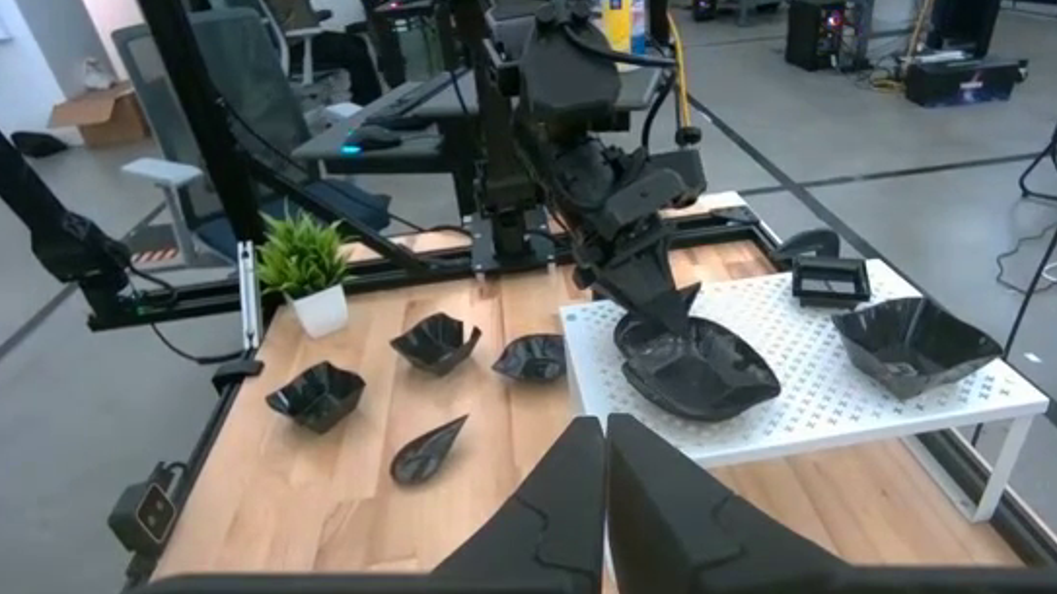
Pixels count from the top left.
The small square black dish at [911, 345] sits 48.1 centimetres from the camera.
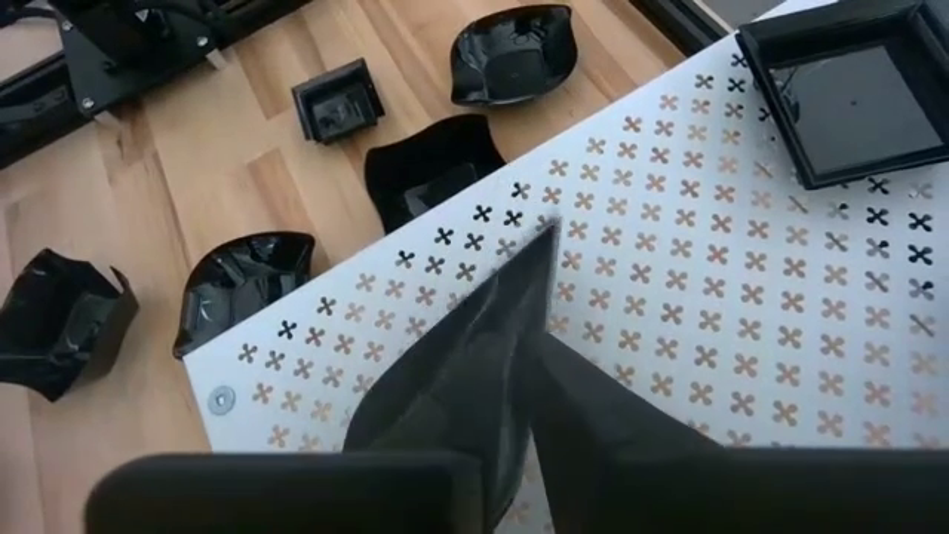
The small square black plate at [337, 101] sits 36.6 centimetres from the camera.
